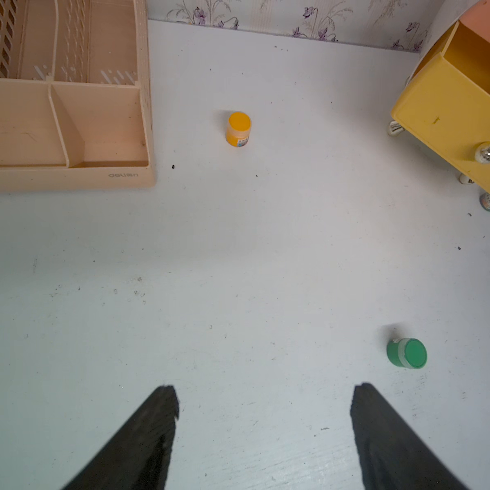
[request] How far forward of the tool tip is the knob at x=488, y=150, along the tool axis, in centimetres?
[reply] Roughly 26 cm.
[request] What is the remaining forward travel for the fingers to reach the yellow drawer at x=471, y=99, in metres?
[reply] Roughly 0.26 m.
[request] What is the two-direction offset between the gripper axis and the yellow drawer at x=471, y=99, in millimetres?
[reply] Right 219 mm, then up 82 mm.
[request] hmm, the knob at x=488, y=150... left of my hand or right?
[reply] Right.
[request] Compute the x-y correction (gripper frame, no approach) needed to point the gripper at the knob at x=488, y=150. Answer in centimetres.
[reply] Right 25 cm, then up 3 cm.
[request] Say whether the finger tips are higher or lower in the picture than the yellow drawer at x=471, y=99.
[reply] Lower.
